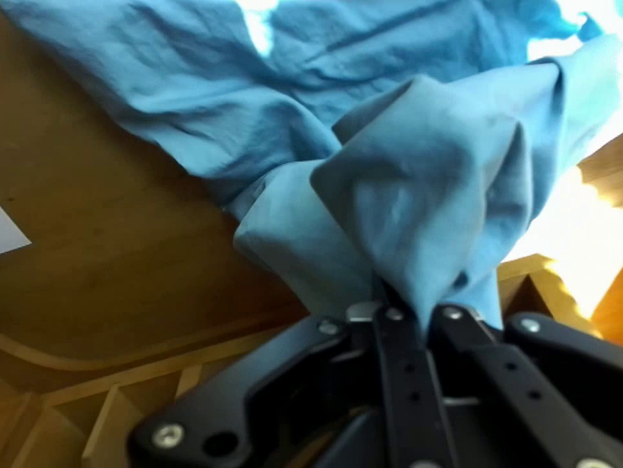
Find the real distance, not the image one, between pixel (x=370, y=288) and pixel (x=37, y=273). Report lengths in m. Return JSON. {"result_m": 0.496}
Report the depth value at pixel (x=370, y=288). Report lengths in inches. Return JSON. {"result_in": 6.3}
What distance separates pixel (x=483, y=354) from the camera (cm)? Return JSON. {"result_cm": 10.1}
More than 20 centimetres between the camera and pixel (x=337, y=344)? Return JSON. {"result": false}
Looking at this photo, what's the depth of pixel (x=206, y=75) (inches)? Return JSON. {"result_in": 15.2}
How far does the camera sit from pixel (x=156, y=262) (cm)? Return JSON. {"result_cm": 52.7}
